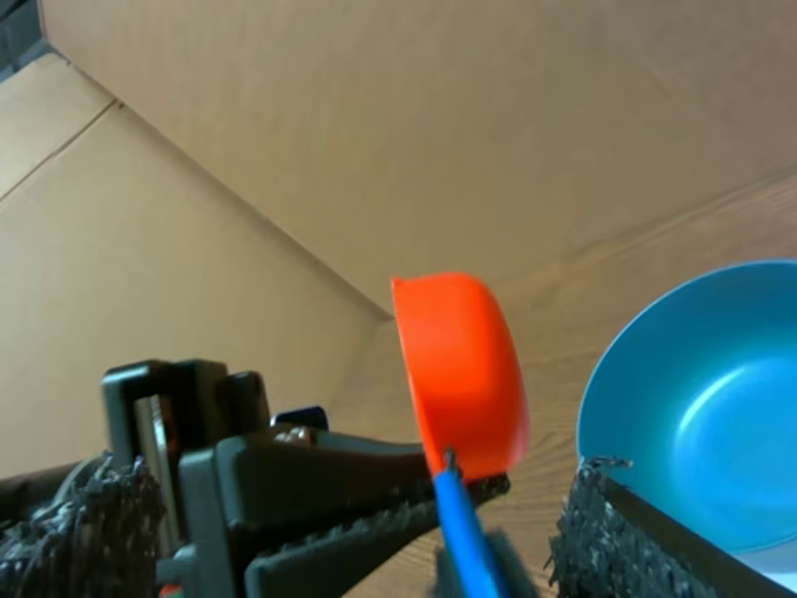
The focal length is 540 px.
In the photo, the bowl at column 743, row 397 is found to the right of the gripper.
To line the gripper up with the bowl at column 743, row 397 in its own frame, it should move 9.0 inches to the right and 4.8 inches down.
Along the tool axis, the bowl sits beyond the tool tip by 8.0 inches.
